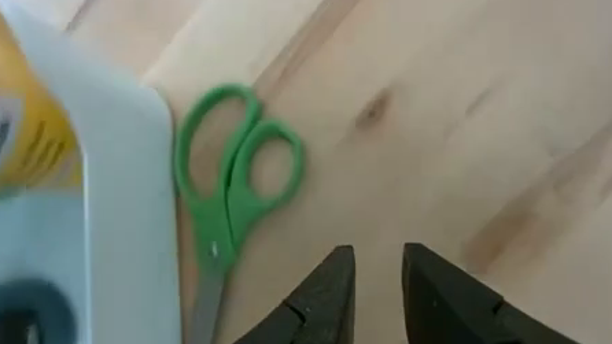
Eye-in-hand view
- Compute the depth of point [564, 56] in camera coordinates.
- 15.8cm.
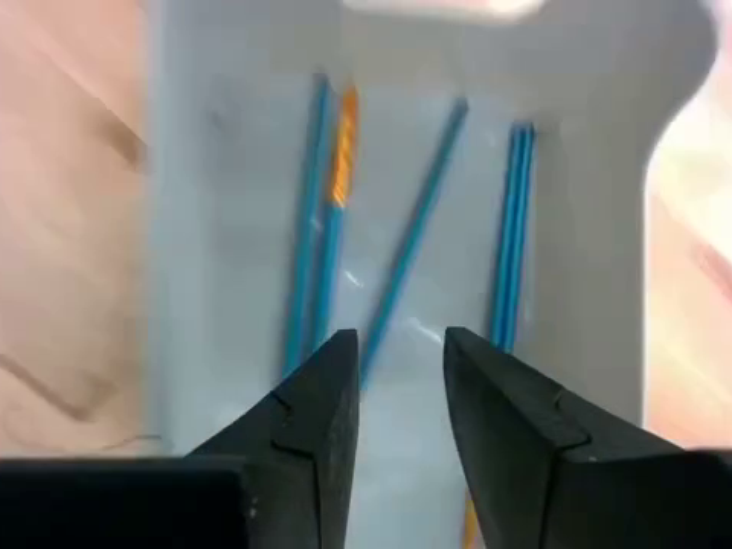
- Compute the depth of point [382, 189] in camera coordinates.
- 19.0cm.
